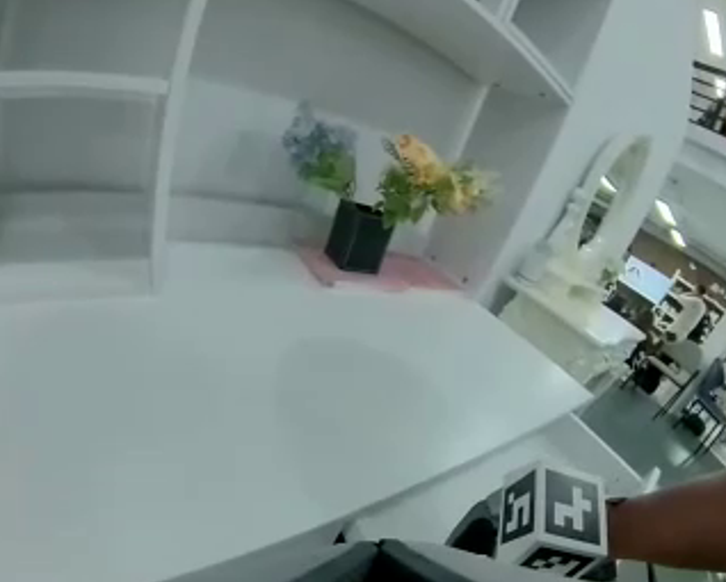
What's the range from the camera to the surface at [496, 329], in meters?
0.736
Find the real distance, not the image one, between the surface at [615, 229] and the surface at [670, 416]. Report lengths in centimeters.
279.7
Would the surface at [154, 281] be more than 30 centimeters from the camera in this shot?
Yep.
